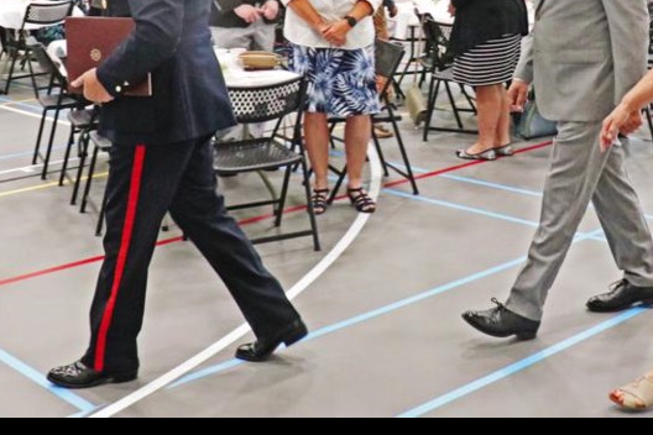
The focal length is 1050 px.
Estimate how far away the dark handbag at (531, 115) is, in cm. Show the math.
Edges: (534, 94), (534, 139)
Actual size ~ 21.4 cm
Size in pixels = 139 - 94 = 45 px
Depth = focal length * actual size / size in pixels = 1050 * 21.4 / 45 = 499.3 cm
